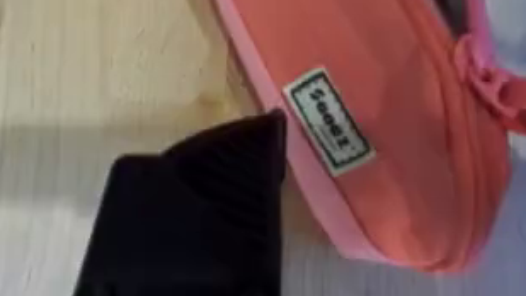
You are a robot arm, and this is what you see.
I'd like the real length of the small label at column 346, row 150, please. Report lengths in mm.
Roughly 35 mm.
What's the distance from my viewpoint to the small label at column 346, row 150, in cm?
Around 20.9 cm.
